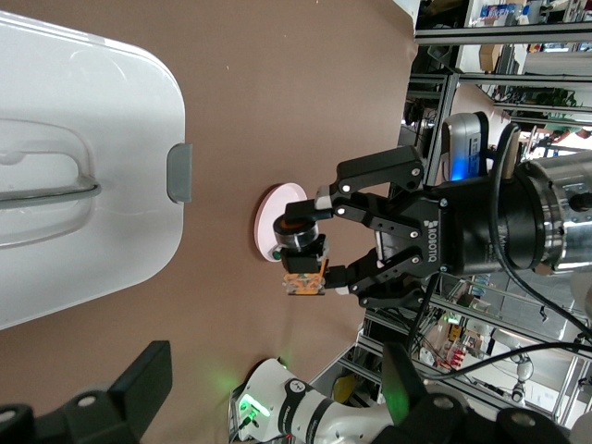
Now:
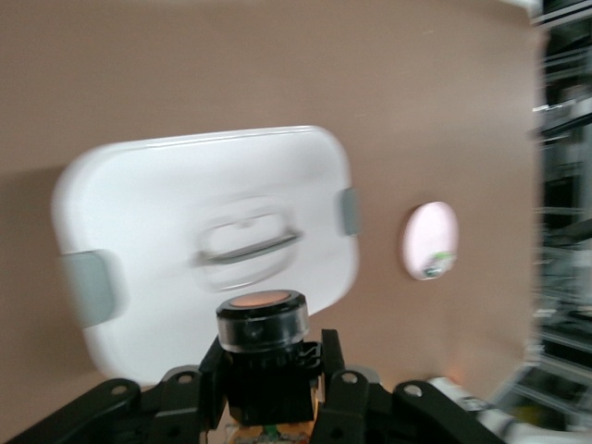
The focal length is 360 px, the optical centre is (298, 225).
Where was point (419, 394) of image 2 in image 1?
on the gripper
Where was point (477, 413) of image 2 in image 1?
[299, 395]
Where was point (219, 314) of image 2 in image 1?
moved
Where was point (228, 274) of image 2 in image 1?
out of view
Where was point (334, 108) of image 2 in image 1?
[196, 49]
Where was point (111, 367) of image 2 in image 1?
out of view
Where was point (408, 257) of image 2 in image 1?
[259, 237]
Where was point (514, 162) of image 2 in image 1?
hidden
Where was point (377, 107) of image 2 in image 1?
[250, 65]
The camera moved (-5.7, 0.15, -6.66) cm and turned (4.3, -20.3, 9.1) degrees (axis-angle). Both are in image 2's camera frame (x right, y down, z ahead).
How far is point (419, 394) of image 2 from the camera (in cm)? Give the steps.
Match in image 1: it moves with the camera, so can't triangulate
Depth by eye ≈ 10.6 cm
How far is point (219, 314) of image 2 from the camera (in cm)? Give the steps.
Match in image 1: it moved, so can't triangulate
Depth by eye ≈ 13.1 cm
